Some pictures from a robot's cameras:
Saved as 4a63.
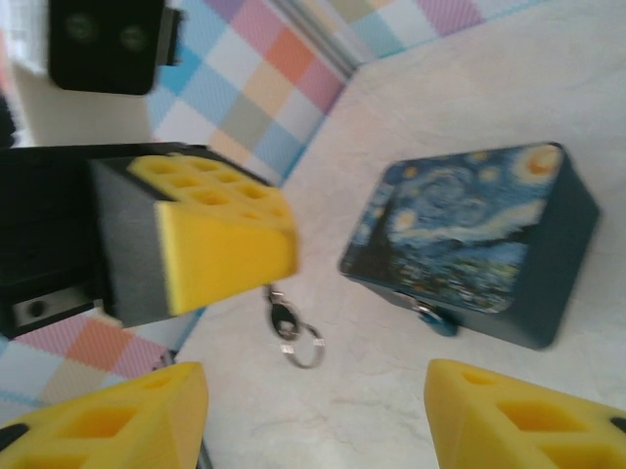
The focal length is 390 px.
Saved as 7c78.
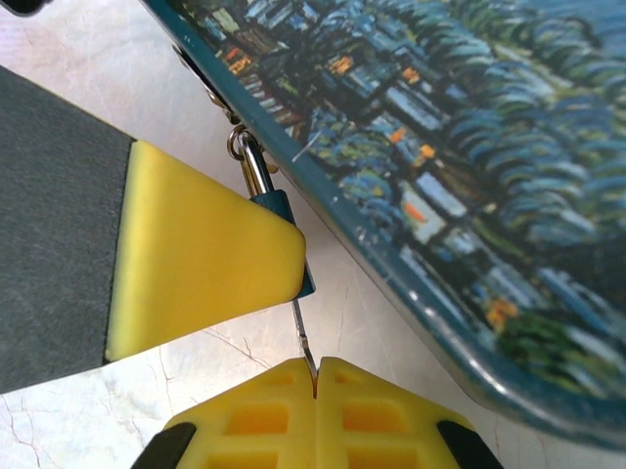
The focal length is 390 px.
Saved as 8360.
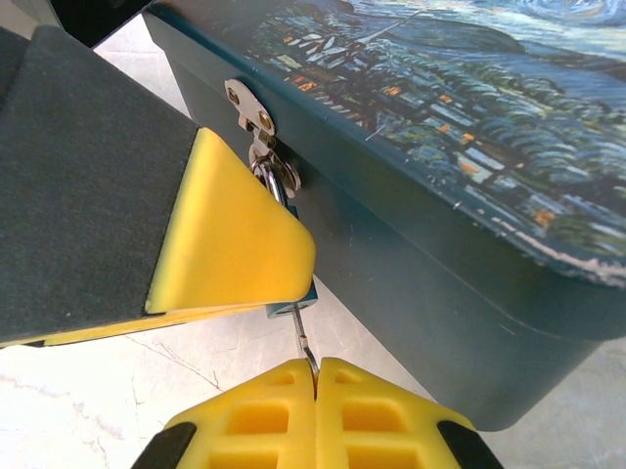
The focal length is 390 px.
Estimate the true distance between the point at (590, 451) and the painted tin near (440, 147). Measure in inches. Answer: 4.9 in.
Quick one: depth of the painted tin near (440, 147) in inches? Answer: 2.6 in.
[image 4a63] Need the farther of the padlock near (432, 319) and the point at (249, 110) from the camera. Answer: The point at (249, 110).
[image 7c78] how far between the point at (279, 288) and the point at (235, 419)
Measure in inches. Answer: 1.0 in.
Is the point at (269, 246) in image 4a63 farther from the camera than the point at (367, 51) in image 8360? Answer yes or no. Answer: Yes.
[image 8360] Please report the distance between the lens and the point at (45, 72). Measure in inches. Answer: 2.5 in.
